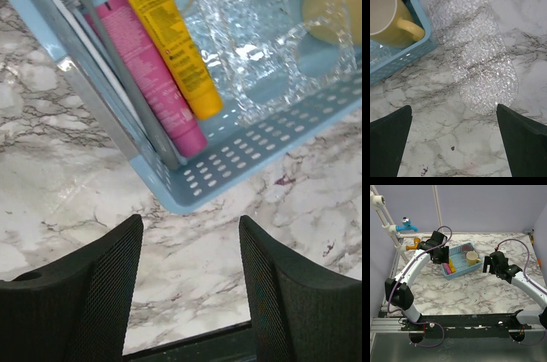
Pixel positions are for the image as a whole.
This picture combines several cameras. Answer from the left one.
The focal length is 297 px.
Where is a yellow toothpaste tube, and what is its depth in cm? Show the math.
Location: (175, 56)
Opposite edges: (164, 61), (194, 44)
Span in the image = sqrt((194 - 164)^2 + (61 - 44)^2) = 34 px
Actual span: about 3.0 cm
Depth = focal length * actual span / span in the image = 297 * 3.0 / 34 = 26.2 cm
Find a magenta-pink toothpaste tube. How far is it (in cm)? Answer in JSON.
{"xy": [152, 79], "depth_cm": 25.9}
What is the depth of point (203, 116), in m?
0.277
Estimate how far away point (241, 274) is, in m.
0.392
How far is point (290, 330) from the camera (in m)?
0.064
